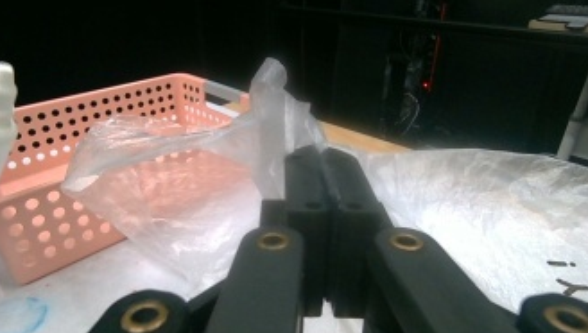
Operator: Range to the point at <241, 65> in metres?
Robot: approximately 1.60 m
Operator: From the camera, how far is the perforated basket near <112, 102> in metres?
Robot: approximately 0.50 m
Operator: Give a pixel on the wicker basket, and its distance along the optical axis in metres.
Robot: I can't see the wicker basket here.
